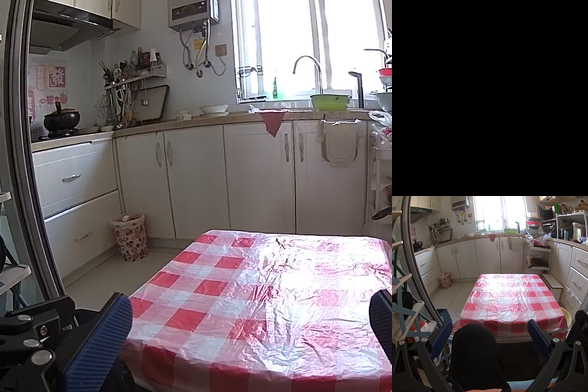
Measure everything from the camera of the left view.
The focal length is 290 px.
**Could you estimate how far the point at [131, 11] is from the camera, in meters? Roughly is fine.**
2.01 m

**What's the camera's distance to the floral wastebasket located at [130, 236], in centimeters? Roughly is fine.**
173 cm

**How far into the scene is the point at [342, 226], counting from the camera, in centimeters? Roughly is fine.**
136 cm

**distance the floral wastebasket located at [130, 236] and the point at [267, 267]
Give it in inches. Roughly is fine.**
49 in

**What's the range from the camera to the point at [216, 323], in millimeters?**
440 mm

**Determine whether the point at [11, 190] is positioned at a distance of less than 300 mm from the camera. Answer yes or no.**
No

